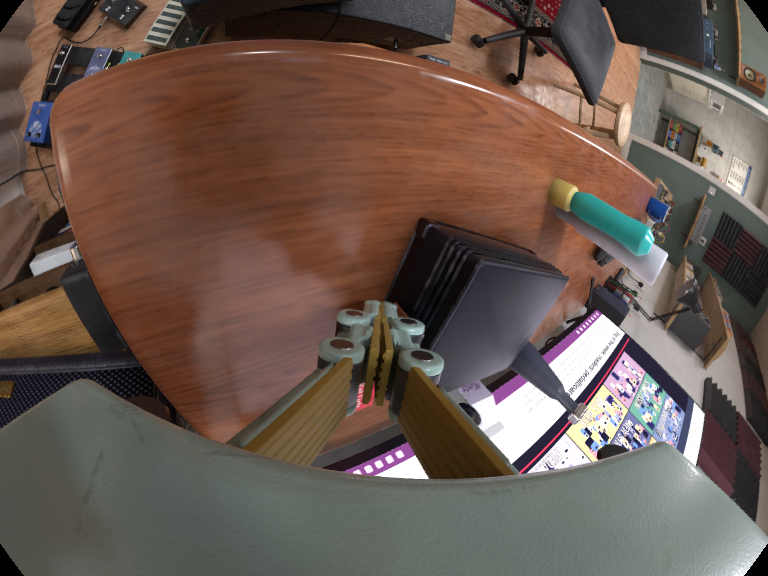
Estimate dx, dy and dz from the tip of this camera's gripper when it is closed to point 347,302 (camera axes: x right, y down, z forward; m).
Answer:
(-0.026, -0.018, 0.036)

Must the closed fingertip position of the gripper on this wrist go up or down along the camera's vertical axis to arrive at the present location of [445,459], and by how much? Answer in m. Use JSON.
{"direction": "down", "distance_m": 0.027}

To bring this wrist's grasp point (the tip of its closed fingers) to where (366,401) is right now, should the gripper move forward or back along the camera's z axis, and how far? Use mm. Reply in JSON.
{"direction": "back", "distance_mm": 67}

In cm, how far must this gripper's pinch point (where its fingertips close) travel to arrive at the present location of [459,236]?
9.8

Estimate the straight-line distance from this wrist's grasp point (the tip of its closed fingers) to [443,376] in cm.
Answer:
9.5

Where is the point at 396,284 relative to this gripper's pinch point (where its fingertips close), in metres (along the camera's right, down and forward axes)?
(0.015, -0.033, 0.042)

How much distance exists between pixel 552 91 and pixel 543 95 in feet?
0.375

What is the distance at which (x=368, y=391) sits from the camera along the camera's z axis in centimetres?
12.9

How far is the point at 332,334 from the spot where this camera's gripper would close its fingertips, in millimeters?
66

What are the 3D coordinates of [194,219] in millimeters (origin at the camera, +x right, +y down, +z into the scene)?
(-110, -40, 132)

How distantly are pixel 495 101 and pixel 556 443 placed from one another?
494mm

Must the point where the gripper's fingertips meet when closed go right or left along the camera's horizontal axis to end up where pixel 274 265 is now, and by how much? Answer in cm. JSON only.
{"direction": "left", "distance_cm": 7.0}

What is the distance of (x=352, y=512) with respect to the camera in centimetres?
2.2

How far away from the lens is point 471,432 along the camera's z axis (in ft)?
0.236

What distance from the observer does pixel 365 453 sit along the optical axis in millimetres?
342

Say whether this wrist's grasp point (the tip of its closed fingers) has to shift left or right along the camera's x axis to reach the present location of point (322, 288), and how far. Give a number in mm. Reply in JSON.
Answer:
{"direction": "left", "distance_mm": 43}

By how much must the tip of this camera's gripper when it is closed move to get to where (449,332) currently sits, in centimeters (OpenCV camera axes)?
(5.3, 0.3, 0.3)

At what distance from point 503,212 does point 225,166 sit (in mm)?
260

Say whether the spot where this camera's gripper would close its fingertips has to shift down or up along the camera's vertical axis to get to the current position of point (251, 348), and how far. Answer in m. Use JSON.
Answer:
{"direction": "down", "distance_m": 0.020}

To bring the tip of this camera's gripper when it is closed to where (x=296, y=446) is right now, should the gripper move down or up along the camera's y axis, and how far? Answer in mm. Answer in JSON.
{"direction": "down", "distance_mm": 17}
